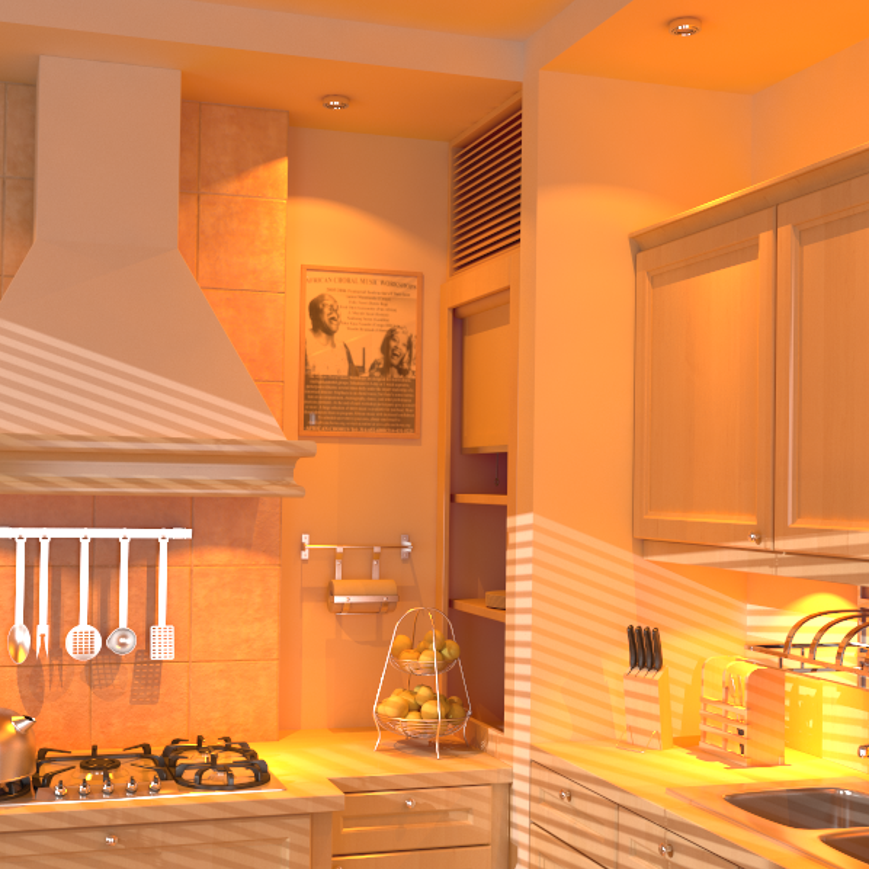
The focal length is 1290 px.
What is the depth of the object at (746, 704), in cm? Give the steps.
Edge pixels: (737, 657), (737, 765)
Physical span ≈ 25.0 cm
Span in the image = 765 - 657 = 108 px
Distance = focal length * physical span / span in the image = 1290 * 25.0 / 108 = 298.6 cm
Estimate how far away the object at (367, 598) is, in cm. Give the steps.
Edge pixels: (327, 596), (398, 596)
Physical span ≈ 19.9 cm
Span in the image = 398 - 327 = 71 px
Distance = focal length * physical span / span in the image = 1290 * 19.9 / 71 = 361.6 cm
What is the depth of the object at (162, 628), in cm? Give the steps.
Edge pixels: (162, 536), (161, 661)
Physical span ≈ 32.4 cm
Span in the image = sqrt((162 - 161)^2 + (661 - 536)^2) = 125 px
Distance = focal length * physical span / span in the image = 1290 * 32.4 / 125 = 334.4 cm
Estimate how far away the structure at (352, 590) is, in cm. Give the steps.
Edge pixels: (301, 536), (396, 607)
Physical span ≈ 33.7 cm
Span in the image = sqrt((396 - 301)^2 + (607 - 536)^2) = 119 px
Distance = focal length * physical span / span in the image = 1290 * 33.7 / 119 = 365.3 cm
